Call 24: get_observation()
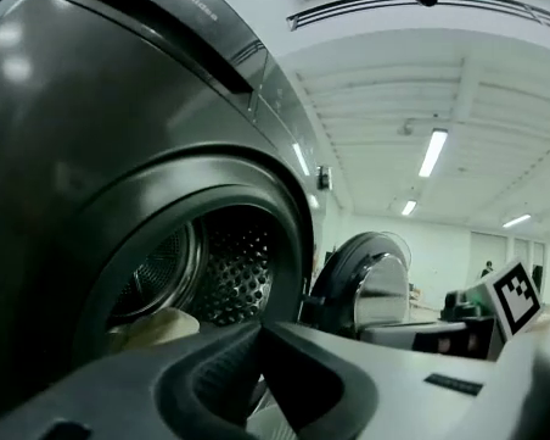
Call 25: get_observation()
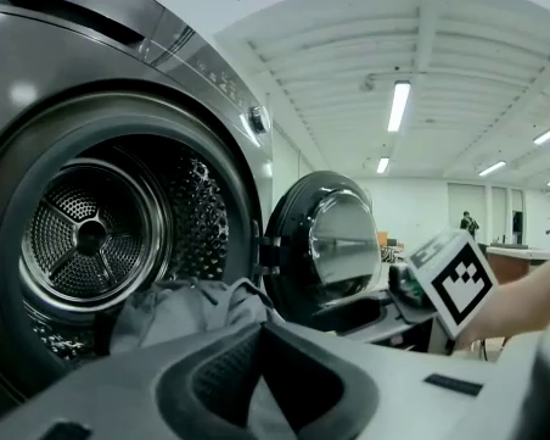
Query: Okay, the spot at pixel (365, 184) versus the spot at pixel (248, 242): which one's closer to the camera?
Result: the spot at pixel (248, 242)
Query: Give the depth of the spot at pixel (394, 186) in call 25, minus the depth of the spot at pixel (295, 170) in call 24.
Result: 186.6 in
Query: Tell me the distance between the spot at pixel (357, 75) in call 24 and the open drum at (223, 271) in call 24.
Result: 93.4 in
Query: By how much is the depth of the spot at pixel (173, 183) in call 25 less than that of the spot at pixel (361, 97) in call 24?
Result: 56.2 in
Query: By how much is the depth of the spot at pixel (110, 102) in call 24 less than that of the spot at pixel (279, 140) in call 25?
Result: 117.5 in
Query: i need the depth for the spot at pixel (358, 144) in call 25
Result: 156.7 in
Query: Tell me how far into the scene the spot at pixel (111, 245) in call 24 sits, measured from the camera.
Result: 3.4 in
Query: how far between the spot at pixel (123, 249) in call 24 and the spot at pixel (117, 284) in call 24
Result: 0.9 in
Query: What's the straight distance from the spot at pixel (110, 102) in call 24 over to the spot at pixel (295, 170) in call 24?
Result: 8.7 in
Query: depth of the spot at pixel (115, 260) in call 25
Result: 18.7 in
